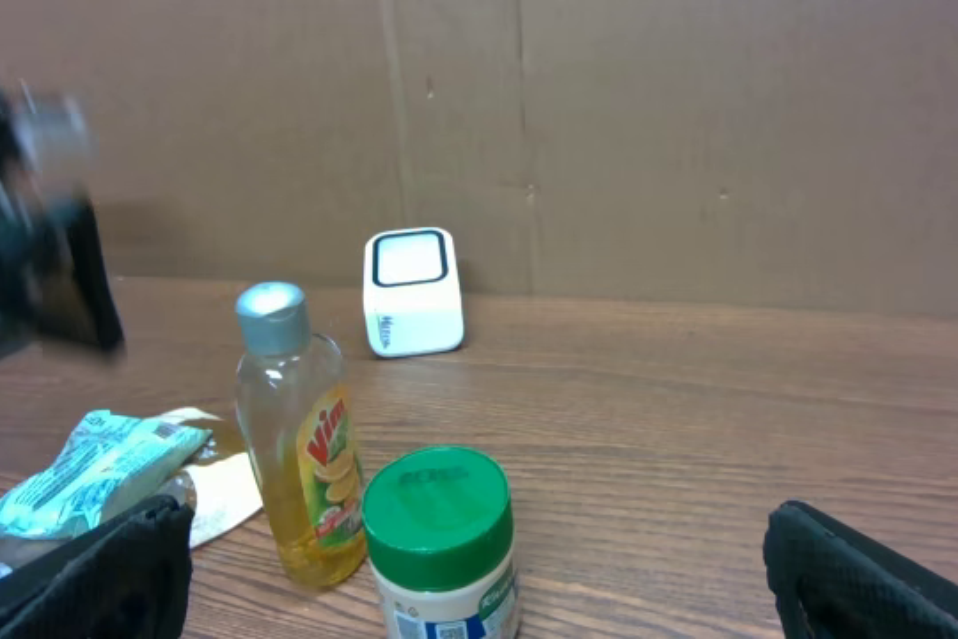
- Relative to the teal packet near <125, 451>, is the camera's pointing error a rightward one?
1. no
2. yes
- 2
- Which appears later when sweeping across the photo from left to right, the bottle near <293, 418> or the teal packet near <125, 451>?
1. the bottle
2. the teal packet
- 1
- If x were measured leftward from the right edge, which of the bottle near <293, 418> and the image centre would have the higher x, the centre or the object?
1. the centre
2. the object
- 2
